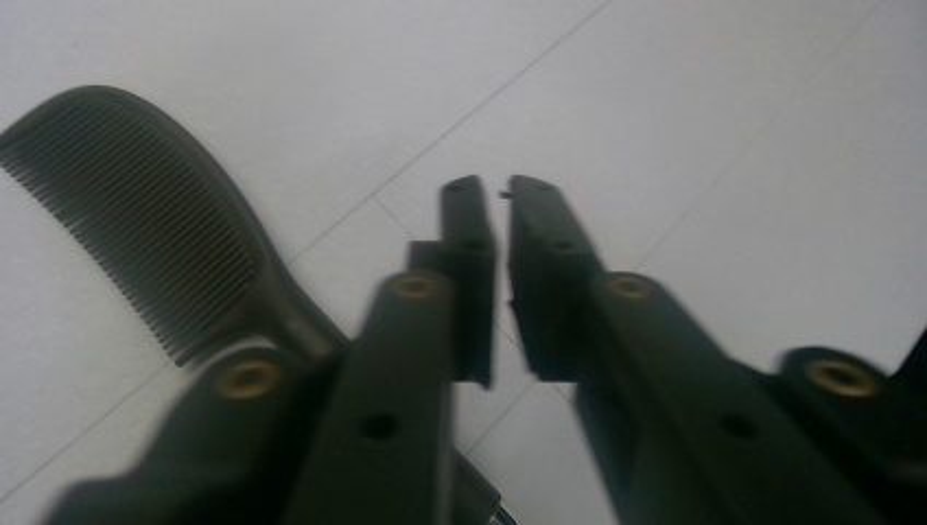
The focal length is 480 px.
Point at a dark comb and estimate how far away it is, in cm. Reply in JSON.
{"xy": [103, 158], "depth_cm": 16.8}
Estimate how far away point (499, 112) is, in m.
0.197
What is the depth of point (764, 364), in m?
0.190
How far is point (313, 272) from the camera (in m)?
0.172
